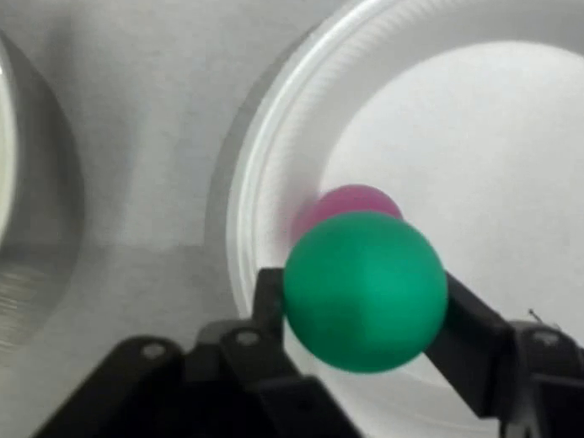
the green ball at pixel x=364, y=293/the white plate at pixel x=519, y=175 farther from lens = the white plate
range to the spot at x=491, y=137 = 27.5 centimetres
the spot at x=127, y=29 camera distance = 25.7 centimetres
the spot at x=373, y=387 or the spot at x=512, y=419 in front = the spot at x=512, y=419
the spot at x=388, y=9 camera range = 24.2 centimetres
